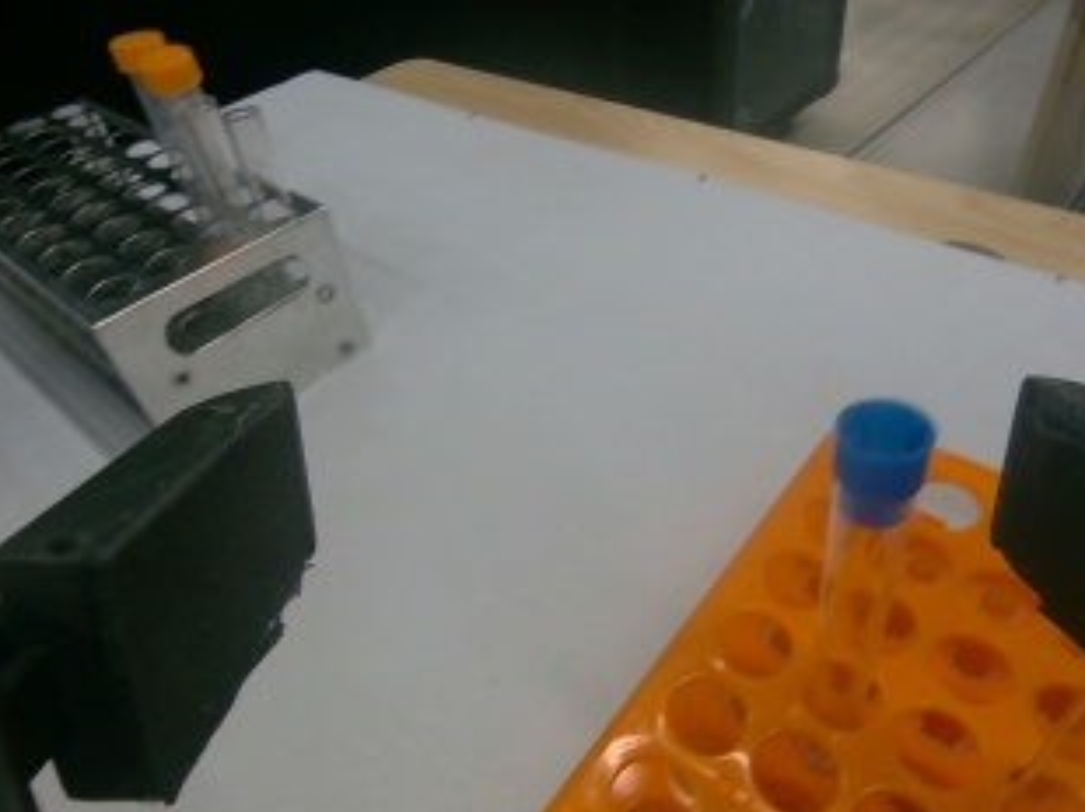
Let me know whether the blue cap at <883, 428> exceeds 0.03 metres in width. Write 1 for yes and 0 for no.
0
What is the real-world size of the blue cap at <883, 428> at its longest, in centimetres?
2.2 centimetres
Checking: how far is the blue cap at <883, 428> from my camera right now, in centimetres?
13.1 centimetres
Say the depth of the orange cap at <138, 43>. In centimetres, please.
31.0 centimetres
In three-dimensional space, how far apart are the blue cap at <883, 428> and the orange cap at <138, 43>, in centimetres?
33.6 centimetres
